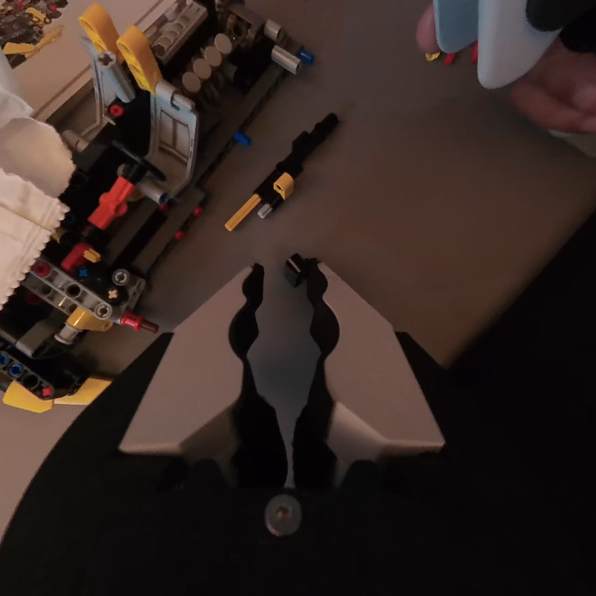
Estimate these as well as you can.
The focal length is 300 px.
[INFO] closest between the spot at [515, 1] and the spot at [100, 60]: The spot at [515, 1].
[INFO] depth of the spot at [294, 334]: 156 millimetres.
[INFO] distance from camera to the spot at [69, 366]: 136 millimetres.
[INFO] the spot at [100, 60] → the spot at [223, 271] length: 94 millimetres.
[INFO] farther of the spot at [223, 271] and the spot at [88, 274]: The spot at [223, 271].
[INFO] the spot at [226, 332] range from camera: 94 millimetres.
